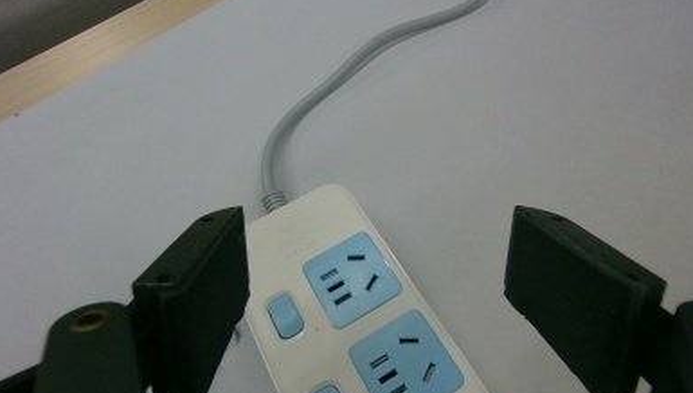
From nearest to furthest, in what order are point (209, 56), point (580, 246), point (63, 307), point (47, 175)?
point (580, 246) < point (63, 307) < point (47, 175) < point (209, 56)

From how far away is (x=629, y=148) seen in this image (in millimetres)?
233

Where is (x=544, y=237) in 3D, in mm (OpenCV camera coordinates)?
(44, 9, 86)

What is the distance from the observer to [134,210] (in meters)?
0.239

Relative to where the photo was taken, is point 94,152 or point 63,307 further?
point 94,152

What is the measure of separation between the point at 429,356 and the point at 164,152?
0.687ft

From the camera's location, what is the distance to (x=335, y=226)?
188 mm

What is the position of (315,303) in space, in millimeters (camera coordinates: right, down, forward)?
(-13, 47, 169)

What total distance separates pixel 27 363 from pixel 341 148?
20.3cm

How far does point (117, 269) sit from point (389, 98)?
0.199 metres

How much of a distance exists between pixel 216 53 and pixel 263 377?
0.245 metres

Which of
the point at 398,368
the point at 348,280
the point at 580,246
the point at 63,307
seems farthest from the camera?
the point at 63,307

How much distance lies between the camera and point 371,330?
0.529ft

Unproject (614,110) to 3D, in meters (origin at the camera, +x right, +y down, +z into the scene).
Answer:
(0.172, -0.055, 0.249)

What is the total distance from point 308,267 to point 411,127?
0.409 ft

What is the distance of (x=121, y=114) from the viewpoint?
0.930 ft

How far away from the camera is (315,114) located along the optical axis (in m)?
0.268

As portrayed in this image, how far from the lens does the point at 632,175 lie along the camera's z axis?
0.224 meters

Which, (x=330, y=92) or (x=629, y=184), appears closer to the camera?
(x=629, y=184)

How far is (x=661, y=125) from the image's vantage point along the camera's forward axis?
0.241 m

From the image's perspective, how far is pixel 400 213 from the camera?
0.223 meters

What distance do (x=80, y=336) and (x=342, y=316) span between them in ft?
0.380
